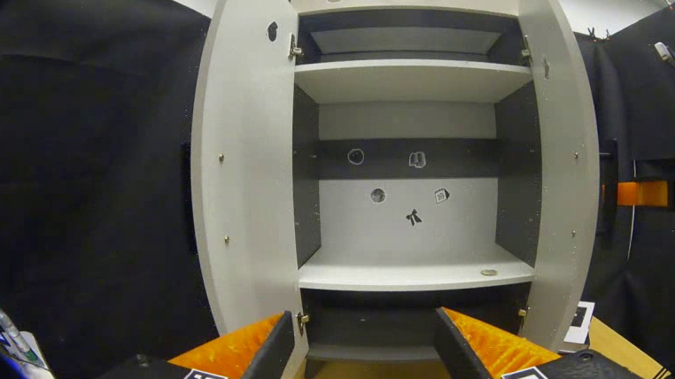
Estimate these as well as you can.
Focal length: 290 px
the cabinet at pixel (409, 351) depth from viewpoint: 0.505 m
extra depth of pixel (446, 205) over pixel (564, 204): 0.364 m
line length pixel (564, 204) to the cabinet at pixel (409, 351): 0.453 m
